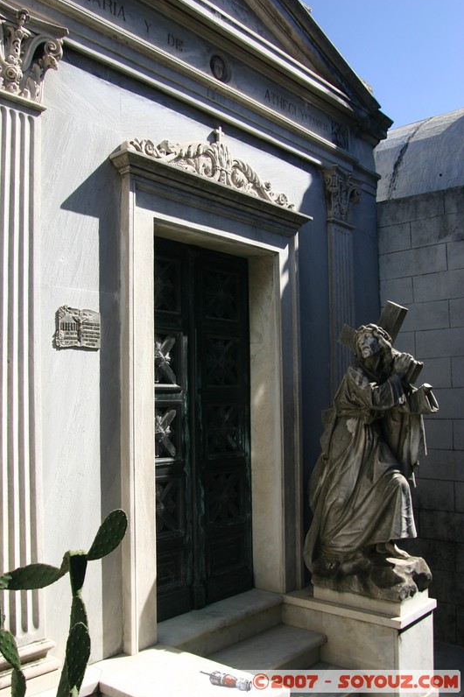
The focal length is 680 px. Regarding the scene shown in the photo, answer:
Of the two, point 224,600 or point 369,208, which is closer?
point 224,600

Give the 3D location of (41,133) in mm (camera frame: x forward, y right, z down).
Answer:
(4218, -1189, -1342)

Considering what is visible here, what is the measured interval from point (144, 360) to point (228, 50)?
2834 millimetres

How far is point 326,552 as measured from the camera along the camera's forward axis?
549cm

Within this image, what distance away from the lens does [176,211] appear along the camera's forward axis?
5.03 meters

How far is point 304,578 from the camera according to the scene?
606 centimetres

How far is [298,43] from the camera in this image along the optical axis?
21.5 ft

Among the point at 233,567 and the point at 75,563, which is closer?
the point at 75,563

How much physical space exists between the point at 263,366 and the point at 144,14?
2.98 m

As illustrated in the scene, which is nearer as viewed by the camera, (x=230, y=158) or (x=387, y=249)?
(x=230, y=158)

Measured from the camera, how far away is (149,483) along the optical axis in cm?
465

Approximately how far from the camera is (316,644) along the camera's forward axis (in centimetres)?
530

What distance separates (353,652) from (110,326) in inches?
123

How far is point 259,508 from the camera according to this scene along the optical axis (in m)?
6.01

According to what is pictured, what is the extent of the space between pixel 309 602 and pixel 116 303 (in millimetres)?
2935

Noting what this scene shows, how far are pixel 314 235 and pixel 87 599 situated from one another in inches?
159

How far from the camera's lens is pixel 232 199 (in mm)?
5452

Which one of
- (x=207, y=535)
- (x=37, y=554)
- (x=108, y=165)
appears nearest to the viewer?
(x=37, y=554)

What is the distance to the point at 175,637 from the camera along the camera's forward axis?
15.8 feet

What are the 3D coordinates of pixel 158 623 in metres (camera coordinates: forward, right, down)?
(5.04, -0.55, 2.05)

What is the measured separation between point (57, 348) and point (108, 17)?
2.33m

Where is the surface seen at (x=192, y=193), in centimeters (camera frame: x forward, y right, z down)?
(512, -30, -117)

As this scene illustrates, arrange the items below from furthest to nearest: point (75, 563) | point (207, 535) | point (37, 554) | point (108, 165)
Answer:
point (207, 535) → point (108, 165) → point (37, 554) → point (75, 563)
